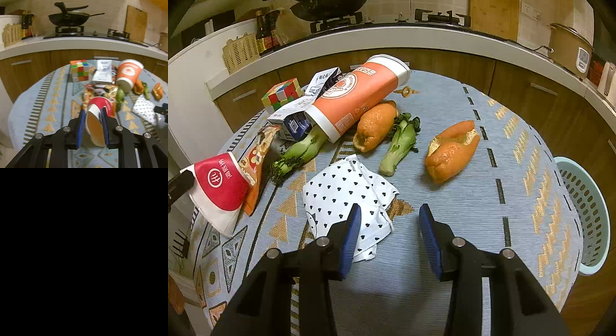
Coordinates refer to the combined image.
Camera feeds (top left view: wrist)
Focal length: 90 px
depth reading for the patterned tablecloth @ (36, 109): 216 mm
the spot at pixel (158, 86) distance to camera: 257 mm
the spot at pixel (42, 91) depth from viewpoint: 274 mm
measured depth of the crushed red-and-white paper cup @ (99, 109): 122 mm
